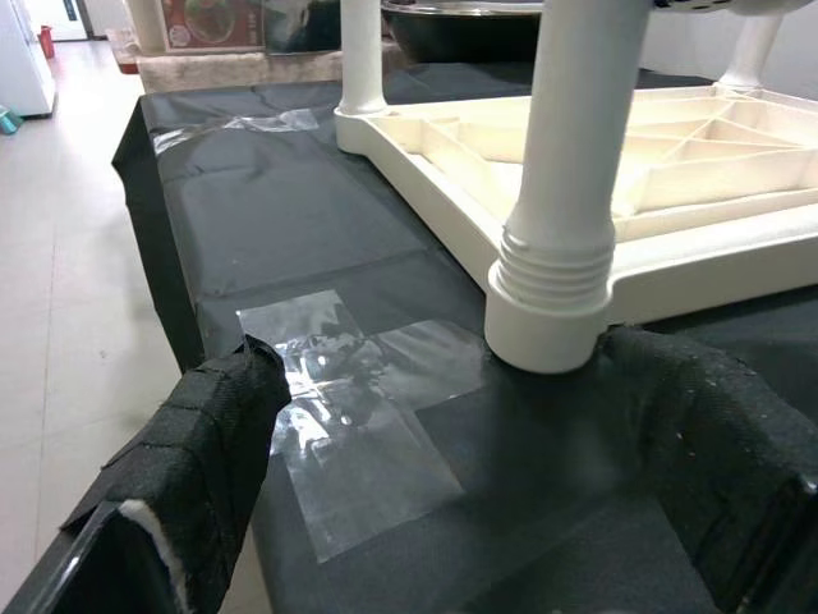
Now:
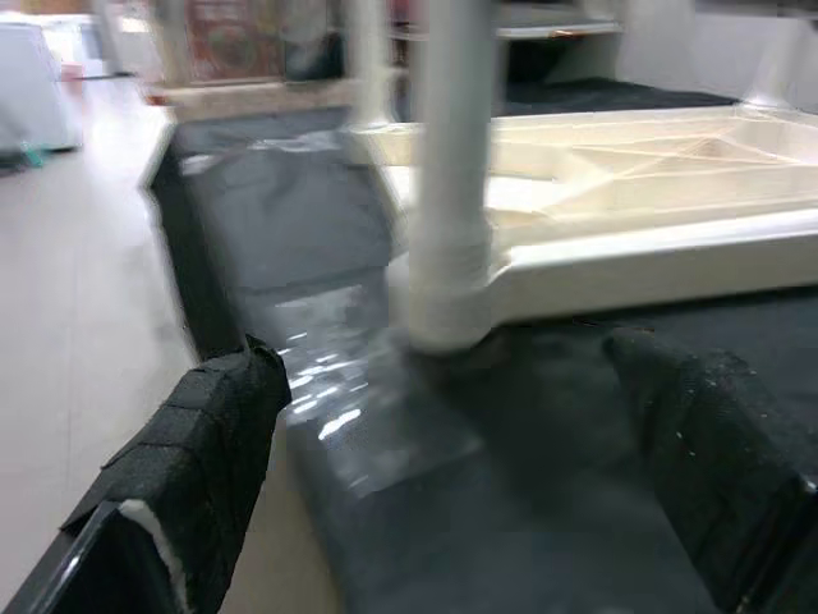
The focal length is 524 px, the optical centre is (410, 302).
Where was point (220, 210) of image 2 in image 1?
[189, 195]
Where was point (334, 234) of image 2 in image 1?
[311, 225]
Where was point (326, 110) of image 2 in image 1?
[307, 86]
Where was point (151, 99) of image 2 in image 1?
[123, 67]
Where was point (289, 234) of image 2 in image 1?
[262, 224]
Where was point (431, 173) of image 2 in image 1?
moved
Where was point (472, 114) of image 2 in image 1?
moved
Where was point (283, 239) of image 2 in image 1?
[255, 230]
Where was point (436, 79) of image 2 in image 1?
moved
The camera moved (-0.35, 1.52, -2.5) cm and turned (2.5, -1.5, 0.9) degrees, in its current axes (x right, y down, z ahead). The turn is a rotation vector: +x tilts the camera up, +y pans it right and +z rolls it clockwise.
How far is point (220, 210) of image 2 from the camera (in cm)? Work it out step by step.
Same point in image 1: (189, 195)
Lens distortion: small
Without the rotation = (189, 195) rotated by (-2.5, 1.5, -0.9) degrees = (205, 223)
Shift in x = 205 - 220 = -15 px
Pixels from centre = 205 - 410 = -205 px
Depth = (focal length * move right - pixels from centre * move ahead) / shift = (524 * (-0.35) - (-205) * (-2.5)) / (-15) = (-183.4 - 512.5) / (-15) = -695.9 / (-15) = 46.4 cm
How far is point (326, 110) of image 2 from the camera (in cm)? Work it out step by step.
Same point in image 1: (307, 86)
Lens distortion: small
Without the rotation = (307, 86) rotated by (-2.5, 1.5, -0.9) degrees = (320, 115)
Shift in x = 320 - 326 = -6 px, too small to triangulate
Depth ≈ 81.1 cm
